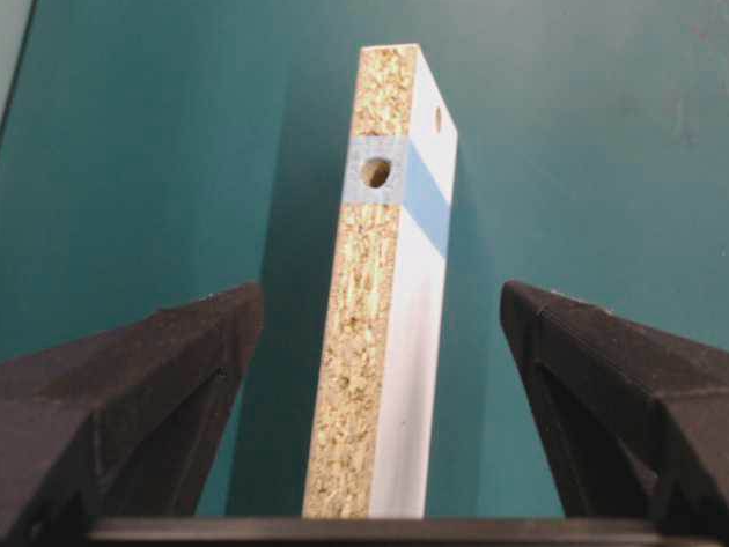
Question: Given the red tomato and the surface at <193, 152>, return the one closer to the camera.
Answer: can't see any red tomato

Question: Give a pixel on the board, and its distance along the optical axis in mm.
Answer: <384, 332>, 167 millimeters

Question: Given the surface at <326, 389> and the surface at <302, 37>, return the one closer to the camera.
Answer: the surface at <326, 389>

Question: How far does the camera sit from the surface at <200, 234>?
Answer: 248 millimeters

